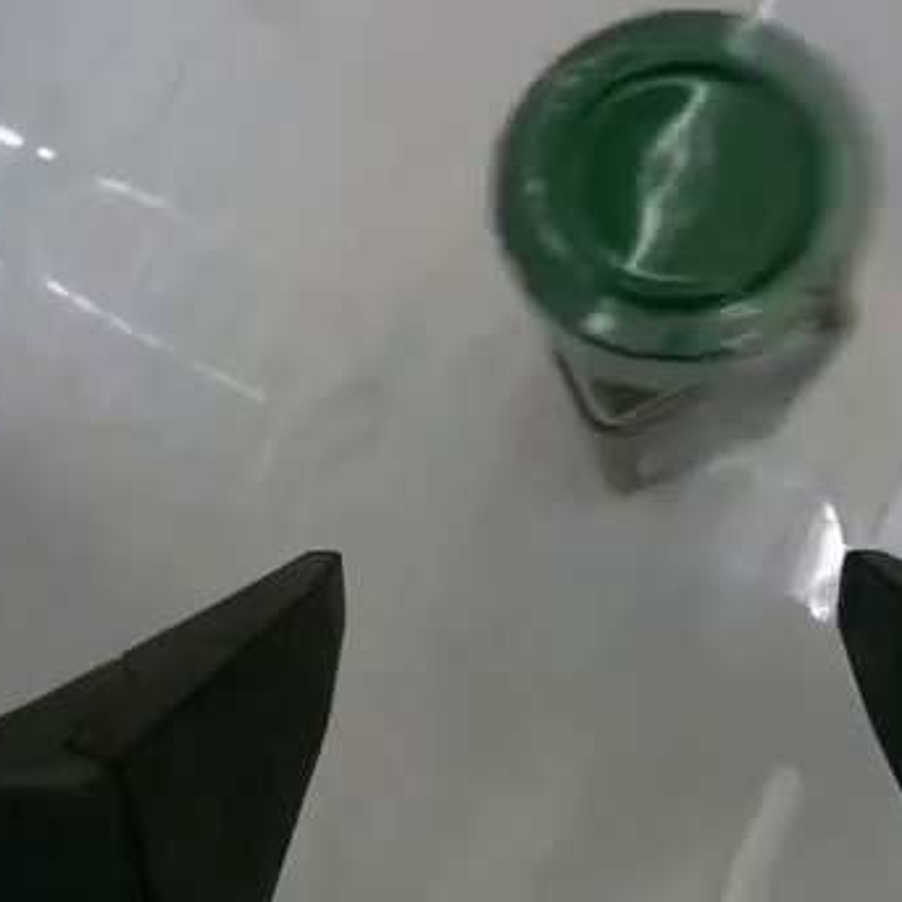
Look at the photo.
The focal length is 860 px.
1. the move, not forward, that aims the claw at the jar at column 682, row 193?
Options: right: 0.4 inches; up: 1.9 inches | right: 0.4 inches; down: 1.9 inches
right: 0.4 inches; up: 1.9 inches
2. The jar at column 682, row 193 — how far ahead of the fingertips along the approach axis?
0.2 inches
